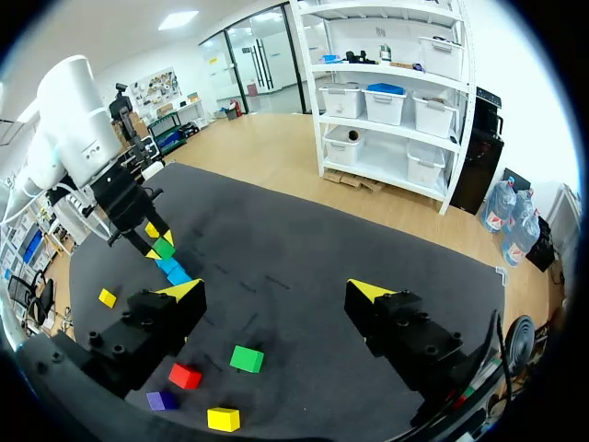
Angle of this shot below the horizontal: 46 deg
